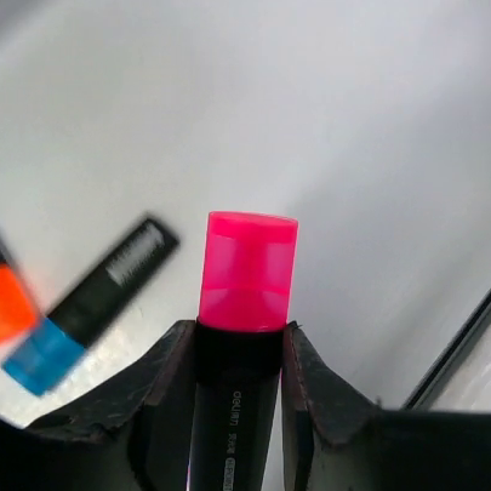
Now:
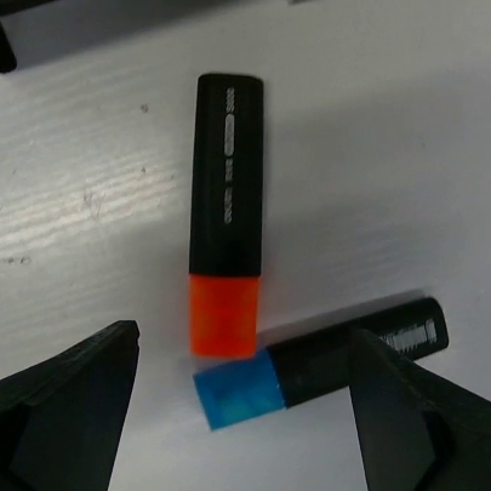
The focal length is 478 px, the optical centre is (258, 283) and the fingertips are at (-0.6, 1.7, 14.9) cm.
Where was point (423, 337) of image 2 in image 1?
[153, 245]
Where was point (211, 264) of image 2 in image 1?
out of view
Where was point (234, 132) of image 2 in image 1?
out of view
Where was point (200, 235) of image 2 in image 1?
out of view
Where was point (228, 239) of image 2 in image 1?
out of view
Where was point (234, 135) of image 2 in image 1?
out of view
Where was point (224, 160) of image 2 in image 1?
out of view
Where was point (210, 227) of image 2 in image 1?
out of view
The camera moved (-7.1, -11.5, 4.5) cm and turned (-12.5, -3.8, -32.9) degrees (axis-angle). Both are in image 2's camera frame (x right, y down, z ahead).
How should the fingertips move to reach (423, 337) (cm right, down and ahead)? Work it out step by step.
Match in image 1: (153, 245)
Lens distortion: small
With the camera's turn undone = (153, 245) rotated by (12.5, 3.8, 32.9) degrees = (249, 98)
Shift in y = 98 − 337 = -239 px
Pixels from centre = 98 − 283 = -185 px
Depth = (focal length × move down − pixels from centre × move ahead) / shift = (478 × (-11.5) − (-185) × 4.5) / (-239) = (-5497 − (-832.5)) / (-239) = -4664.5 / (-239) = 19.5 cm
Right of the camera = (x − centre x) × depth / focal length = (423 − 258) × 19.5 / 478 = 6.7 cm
Down from the camera = (y − centre y) × depth / focal length = (337 − 283) × 19.5 / 478 = 2.2 cm
Offset = (right, down, depth) − fingertips = (6.7, 2.2, 19.5) − (-0.6, 1.7, 14.9) = (7.3, 0.5, 4.6) cm
Would closing now pinch that exact spot? no
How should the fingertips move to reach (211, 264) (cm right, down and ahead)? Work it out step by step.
Match in image 1: out of view, so can't triangulate
Estimated depth ≈ 17.5 cm
Right of the camera = (x − centre x) × depth / focal length = (211 − 258) × 17.5 / 478 = -1.7 cm
Down from the camera = (y − centre y) × depth / focal length = (264 − 283) × 17.5 / 478 = -0.7 cm
Offset = (right, down, depth) − fingertips = (-1.7, -0.7, 17.5) − (-0.6, 1.7, 14.9) = (-1.1, -2.4, 2.6) cm
Would closing now pinch that exact spot? no
